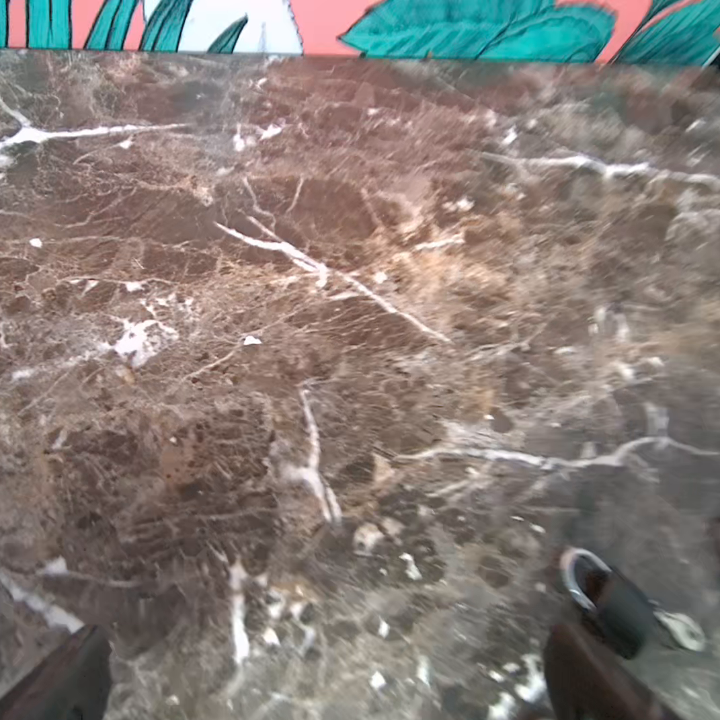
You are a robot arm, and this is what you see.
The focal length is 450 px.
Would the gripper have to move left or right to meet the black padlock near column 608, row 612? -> right
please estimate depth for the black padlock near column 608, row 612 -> 9.0 inches
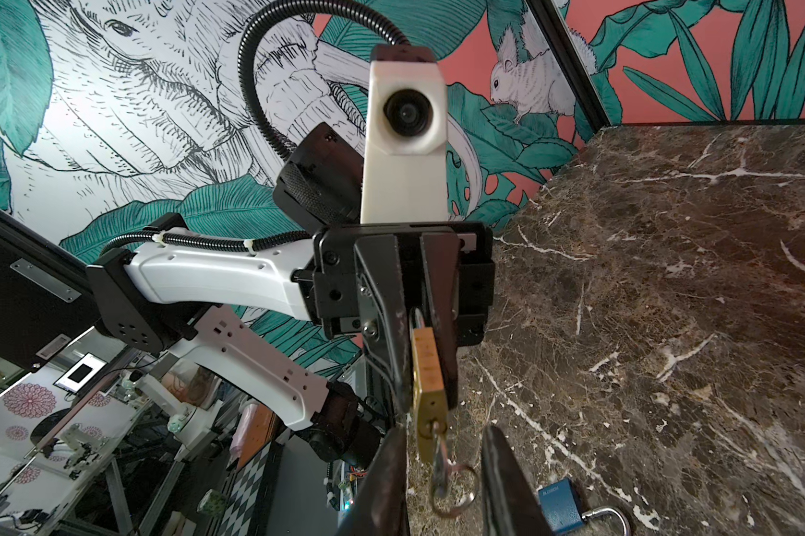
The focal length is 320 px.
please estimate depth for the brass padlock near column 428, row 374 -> 4.0 inches
